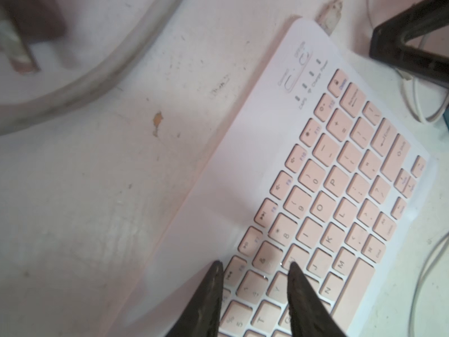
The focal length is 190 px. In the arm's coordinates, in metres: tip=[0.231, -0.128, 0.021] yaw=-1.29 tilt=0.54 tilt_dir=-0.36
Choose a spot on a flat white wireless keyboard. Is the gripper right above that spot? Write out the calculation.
Flat white wireless keyboard: at (317, 189)
Going straight down, the gripper lands at: (247, 261)
Offset right in the picture ≈ 0.045 m
Offset up in the picture ≈ 0.035 m
Picture right, in the arm's axes = (cos(yaw), sin(yaw)) = (cos(-1.29), sin(-1.29)) = (0.277, -0.961)
Picture up, in the arm's axes = (-sin(yaw), cos(yaw)) = (0.961, 0.277)
Move = offset right × picture right + offset up × picture up = 0.045 × (0.277, -0.961) + 0.035 × (0.961, 0.277) = (0.046, -0.034) m
Target = tip + move = (0.231, -0.128) + (0.046, -0.034) = (0.277, -0.162) m
Distance to move = √(0.046² + (-0.034)²) = 0.057 m
Lined up (within 0.02 m)? 0.057 ≥ 0.02, so no
